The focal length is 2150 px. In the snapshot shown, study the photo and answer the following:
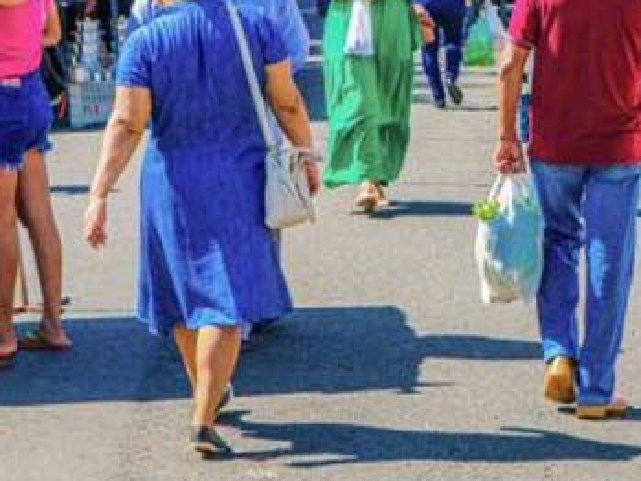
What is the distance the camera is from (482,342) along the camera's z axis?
29.1ft

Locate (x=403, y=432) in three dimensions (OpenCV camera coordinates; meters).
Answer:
(0.29, 0.66, 7.45)

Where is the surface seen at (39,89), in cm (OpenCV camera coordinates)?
(-113, -61, 876)

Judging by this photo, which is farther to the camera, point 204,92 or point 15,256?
point 15,256

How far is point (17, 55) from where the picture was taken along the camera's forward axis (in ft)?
28.3

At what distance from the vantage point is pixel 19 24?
28.2 ft

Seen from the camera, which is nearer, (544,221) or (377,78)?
(544,221)

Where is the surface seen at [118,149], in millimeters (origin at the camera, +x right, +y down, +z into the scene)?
(-650, -295, 7034)

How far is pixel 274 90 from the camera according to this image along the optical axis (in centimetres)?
711

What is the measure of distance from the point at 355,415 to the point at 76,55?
1112cm

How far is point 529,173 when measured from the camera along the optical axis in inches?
298

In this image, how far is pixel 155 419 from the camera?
773 centimetres

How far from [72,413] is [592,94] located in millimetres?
2203

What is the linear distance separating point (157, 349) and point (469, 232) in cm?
313

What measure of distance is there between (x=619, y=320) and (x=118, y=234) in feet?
16.8

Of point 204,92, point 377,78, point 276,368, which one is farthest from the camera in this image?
point 377,78

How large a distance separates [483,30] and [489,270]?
38.8 feet

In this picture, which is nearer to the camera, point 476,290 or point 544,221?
point 544,221

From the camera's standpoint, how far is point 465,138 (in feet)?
52.9

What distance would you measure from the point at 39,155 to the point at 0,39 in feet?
1.85

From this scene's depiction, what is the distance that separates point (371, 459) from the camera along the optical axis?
7.10 m

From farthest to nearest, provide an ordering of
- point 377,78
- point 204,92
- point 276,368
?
point 377,78, point 276,368, point 204,92

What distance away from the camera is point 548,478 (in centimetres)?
678
